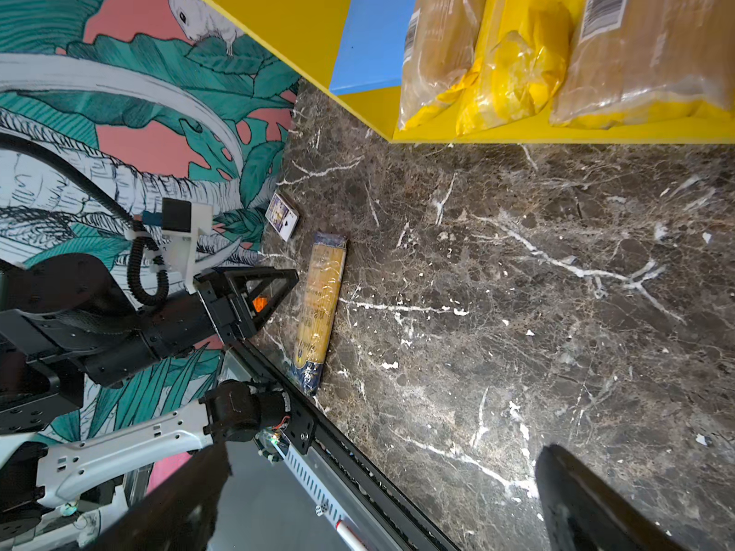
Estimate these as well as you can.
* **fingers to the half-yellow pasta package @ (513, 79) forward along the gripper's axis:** 17.8 centimetres
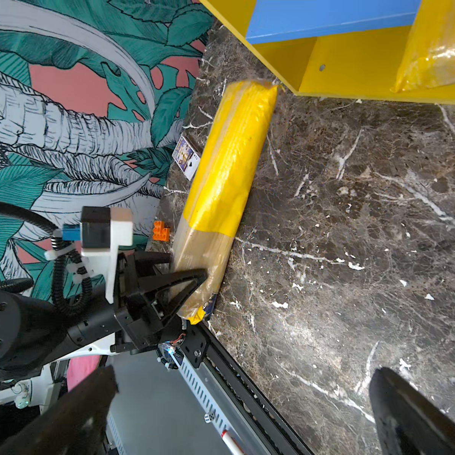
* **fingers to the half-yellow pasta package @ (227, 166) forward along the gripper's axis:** 20.3 centimetres
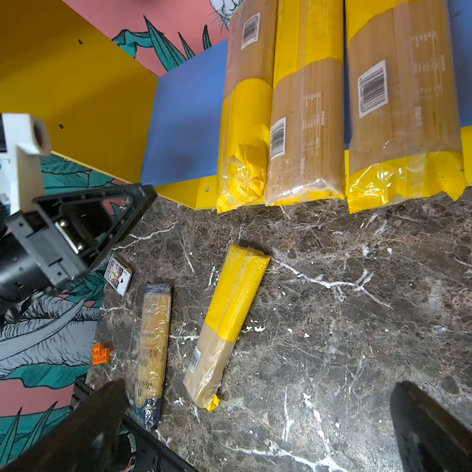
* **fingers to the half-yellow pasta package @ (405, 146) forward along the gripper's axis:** 14.6 centimetres
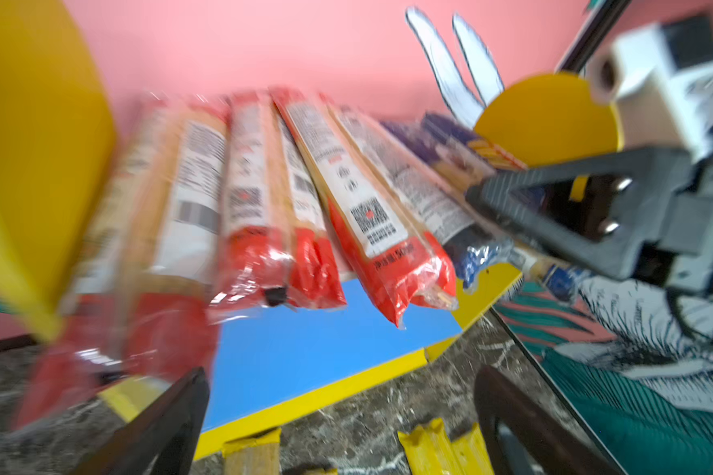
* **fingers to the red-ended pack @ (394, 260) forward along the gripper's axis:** 9.3 centimetres
